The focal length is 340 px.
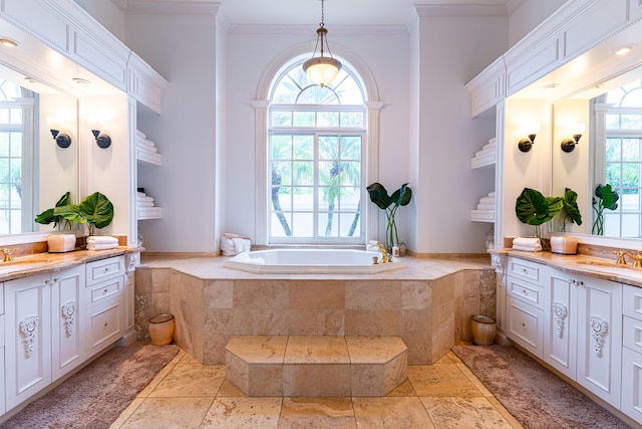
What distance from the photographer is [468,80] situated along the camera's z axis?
3.62 metres

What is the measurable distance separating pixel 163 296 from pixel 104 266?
570mm

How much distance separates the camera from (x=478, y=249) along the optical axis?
365 cm

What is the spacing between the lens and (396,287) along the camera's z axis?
100 inches

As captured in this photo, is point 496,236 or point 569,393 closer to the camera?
point 569,393

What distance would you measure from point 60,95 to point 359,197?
301cm

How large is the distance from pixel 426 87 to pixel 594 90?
1478 millimetres

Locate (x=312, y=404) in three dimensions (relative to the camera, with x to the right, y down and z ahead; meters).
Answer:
(-0.05, 1.14, 2.07)

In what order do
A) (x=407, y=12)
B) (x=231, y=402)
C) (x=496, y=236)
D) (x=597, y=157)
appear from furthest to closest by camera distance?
1. (x=407, y=12)
2. (x=496, y=236)
3. (x=597, y=157)
4. (x=231, y=402)

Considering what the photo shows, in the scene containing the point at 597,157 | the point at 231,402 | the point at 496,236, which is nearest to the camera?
the point at 231,402

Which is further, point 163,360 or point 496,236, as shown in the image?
point 496,236

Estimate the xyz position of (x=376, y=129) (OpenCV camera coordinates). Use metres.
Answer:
(0.65, -0.99, 3.98)

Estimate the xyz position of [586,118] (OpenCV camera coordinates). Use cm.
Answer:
(205, -75, 265)

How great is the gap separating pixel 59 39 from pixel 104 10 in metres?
1.51

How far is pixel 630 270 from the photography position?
2.01m

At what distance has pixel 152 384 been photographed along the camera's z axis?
7.51 feet

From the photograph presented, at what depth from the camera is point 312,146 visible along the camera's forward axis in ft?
13.6

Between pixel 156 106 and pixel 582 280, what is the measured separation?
3.88 meters

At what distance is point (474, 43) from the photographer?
363 centimetres

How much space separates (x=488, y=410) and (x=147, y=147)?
3500 mm

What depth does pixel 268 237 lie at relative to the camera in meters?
4.11

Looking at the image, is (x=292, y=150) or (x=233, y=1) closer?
(x=233, y=1)

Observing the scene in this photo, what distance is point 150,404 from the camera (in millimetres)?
2055
